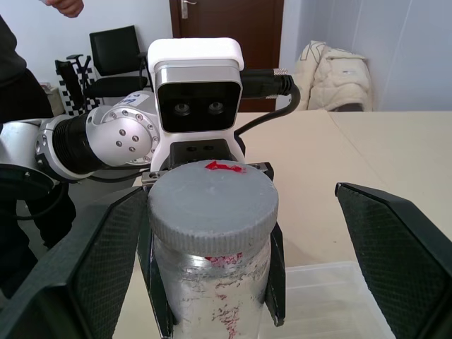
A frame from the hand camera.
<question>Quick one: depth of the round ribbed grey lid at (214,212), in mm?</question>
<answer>89 millimetres</answer>
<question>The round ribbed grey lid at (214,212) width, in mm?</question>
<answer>41 millimetres</answer>
